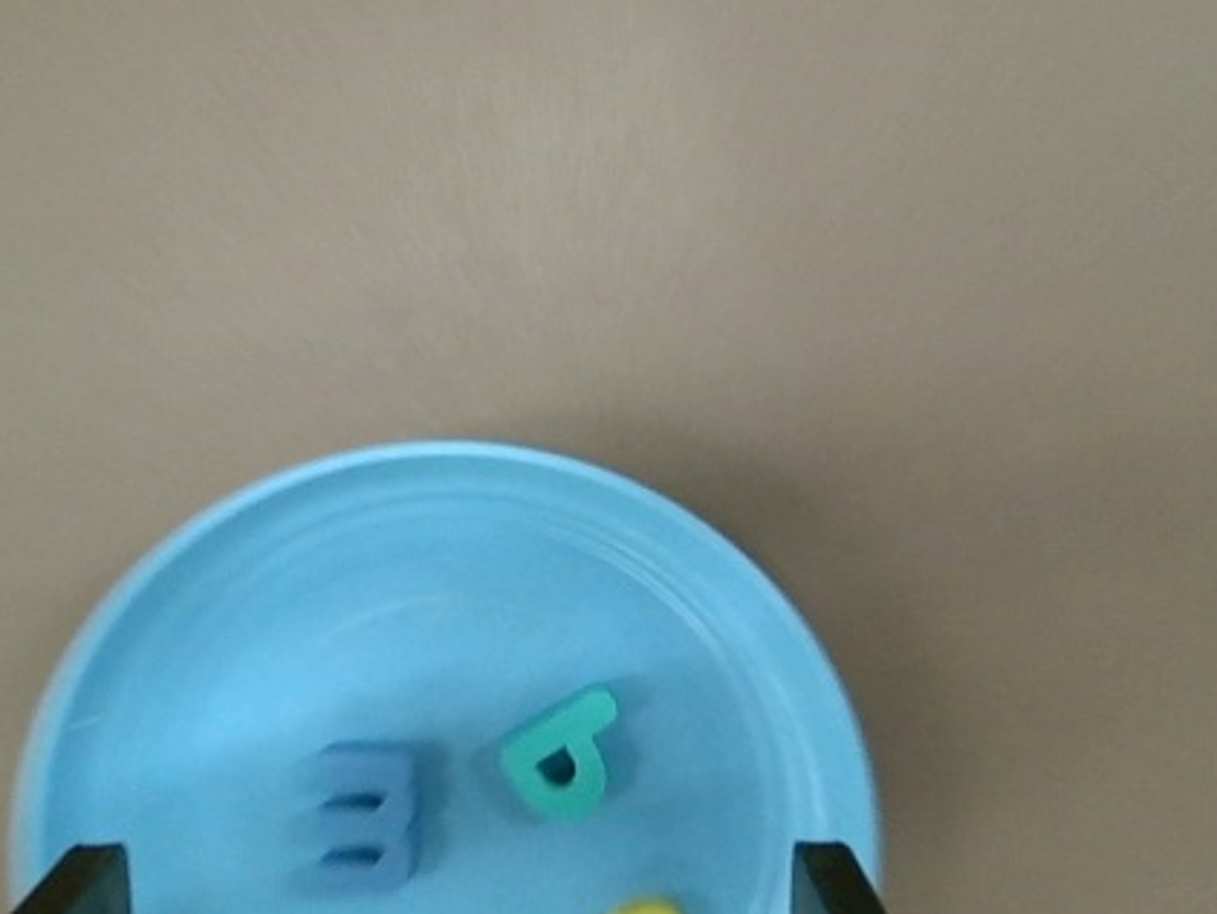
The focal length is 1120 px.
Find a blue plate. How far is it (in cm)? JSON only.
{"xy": [420, 597], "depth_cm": 26.3}
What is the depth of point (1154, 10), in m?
0.263
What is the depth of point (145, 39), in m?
0.258
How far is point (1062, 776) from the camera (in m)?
0.277
